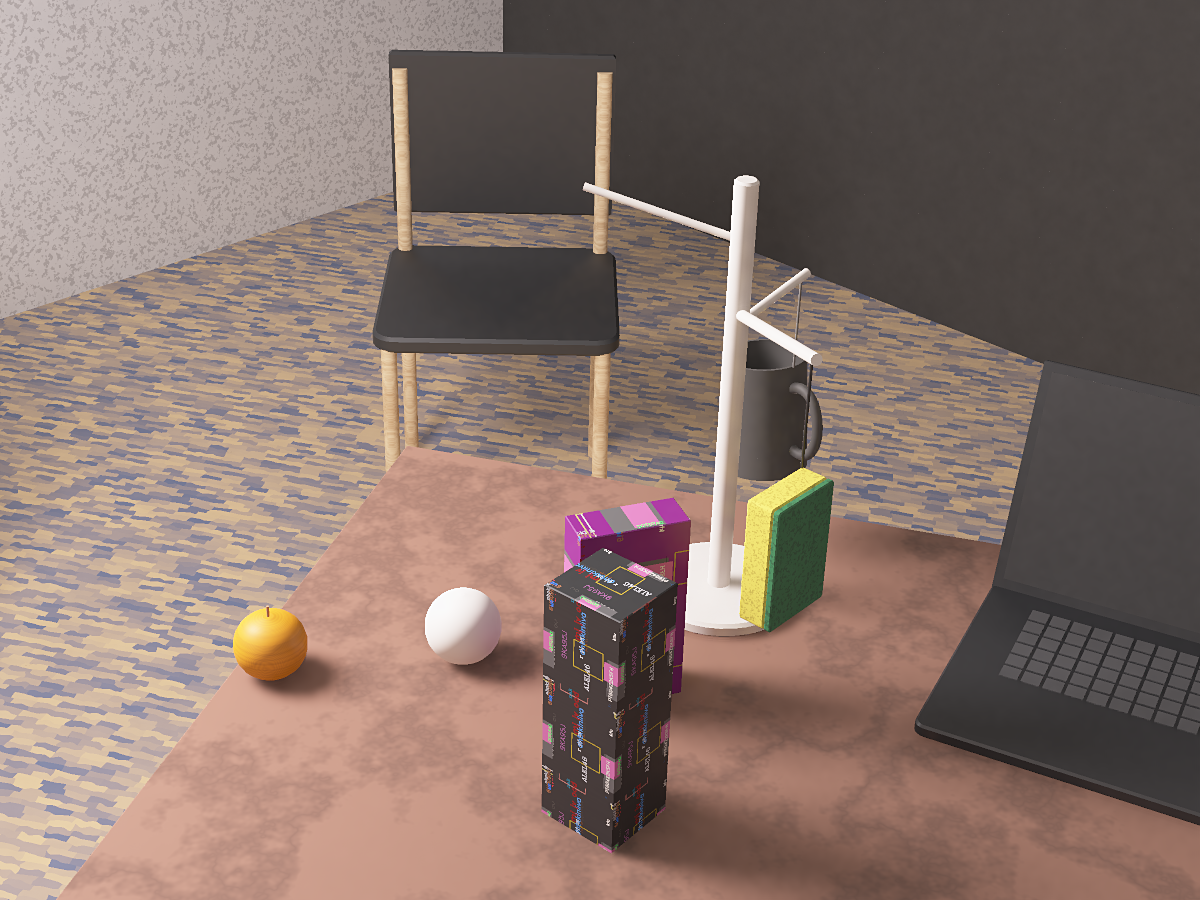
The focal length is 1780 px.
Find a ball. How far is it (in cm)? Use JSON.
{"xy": [463, 626], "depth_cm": 151.1}
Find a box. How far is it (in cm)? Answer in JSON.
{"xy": [607, 696], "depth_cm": 128.2}
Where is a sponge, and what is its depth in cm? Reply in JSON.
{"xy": [785, 548], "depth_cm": 138.3}
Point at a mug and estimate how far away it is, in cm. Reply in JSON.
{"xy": [775, 413], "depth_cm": 162.3}
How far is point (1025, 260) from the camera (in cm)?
405.8
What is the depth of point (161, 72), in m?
4.261
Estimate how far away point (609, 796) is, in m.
1.324
